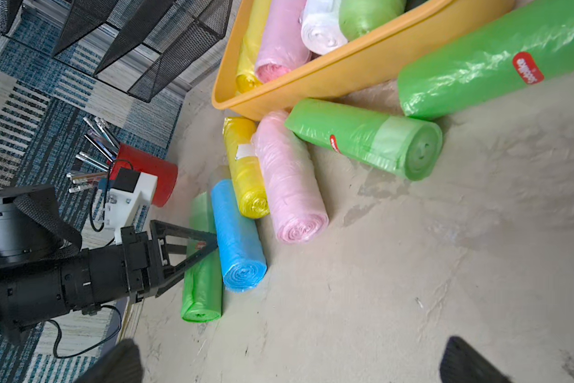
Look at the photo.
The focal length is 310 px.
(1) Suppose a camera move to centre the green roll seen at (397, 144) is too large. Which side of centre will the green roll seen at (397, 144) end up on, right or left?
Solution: left
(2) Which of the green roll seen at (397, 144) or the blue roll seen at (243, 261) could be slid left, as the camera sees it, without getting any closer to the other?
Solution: the blue roll
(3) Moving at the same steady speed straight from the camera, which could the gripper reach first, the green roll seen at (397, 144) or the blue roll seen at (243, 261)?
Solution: the green roll
